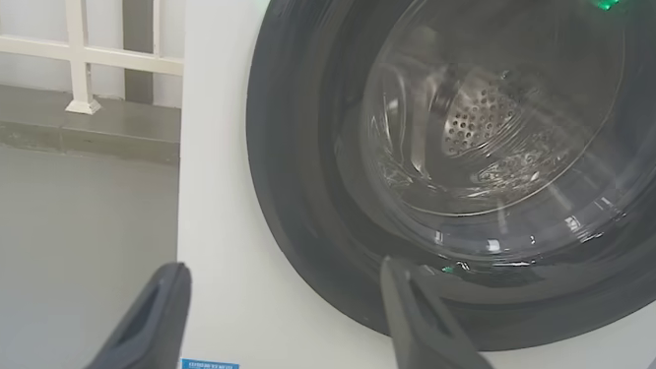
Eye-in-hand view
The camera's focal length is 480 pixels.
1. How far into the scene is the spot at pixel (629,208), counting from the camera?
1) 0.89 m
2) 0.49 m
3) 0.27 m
2
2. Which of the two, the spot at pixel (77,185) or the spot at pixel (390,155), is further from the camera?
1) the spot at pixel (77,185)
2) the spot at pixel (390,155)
1
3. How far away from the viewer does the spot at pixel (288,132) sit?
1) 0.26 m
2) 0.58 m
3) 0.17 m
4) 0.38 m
4
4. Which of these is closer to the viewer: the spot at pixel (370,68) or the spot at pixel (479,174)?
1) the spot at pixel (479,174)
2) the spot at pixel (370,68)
2
